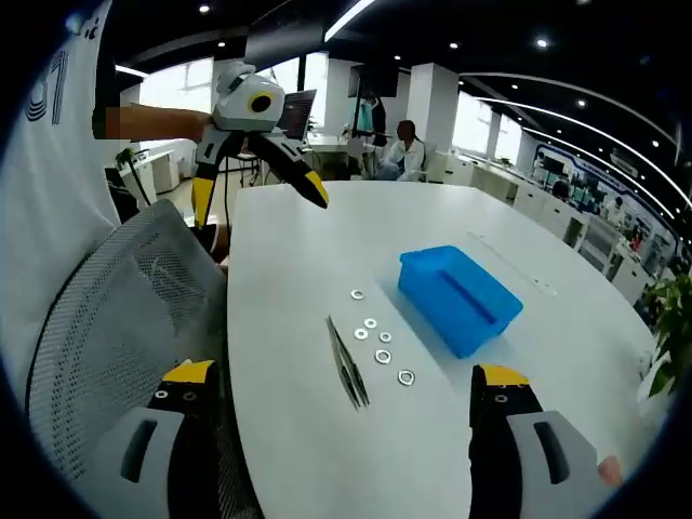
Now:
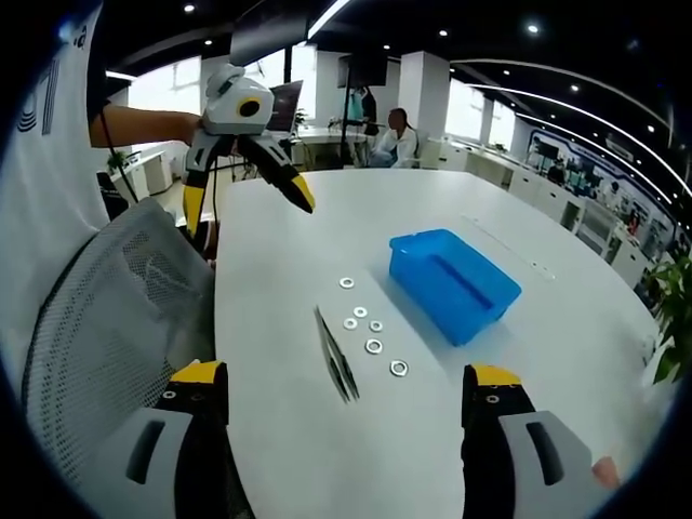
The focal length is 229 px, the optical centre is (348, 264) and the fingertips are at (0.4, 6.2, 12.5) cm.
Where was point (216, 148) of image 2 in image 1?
[227, 144]
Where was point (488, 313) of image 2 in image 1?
[490, 327]
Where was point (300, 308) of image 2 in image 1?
[312, 318]
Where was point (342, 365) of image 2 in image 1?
[353, 373]
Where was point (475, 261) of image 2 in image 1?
[479, 277]
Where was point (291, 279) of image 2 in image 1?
[303, 288]
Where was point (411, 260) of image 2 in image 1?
[419, 274]
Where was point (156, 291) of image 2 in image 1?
[163, 292]
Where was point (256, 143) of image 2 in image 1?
[267, 139]
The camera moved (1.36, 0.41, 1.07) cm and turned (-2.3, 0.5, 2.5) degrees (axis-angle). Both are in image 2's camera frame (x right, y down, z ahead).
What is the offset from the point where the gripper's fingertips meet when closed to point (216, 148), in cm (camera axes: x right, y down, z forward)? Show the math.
In image 1: (227, 144)
Lens distortion: too large to triangulate
Estimated depth ≈ 20.7 cm
Right of the camera ≈ -15.3 cm
Down from the camera ≈ -13.4 cm
From the fingertips = (right, down, depth) - fingertips = (-15.3, -13.4, 20.7) - (0.4, 6.2, 12.5) = (-15.7, -19.6, 8.2) cm
Is that point where the fingertips would close? no
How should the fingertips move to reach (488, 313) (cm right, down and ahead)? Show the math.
In image 1: (490, 327)
Lens distortion: too large to triangulate
Estimated depth ≈ 20.9 cm
Right of the camera ≈ 15.0 cm
Down from the camera ≈ 5.2 cm
From the fingertips = (right, down, depth) - fingertips = (15.0, 5.2, 20.9) - (0.4, 6.2, 12.5) = (14.6, -1.0, 8.4) cm
Is that point where the fingertips would close? no
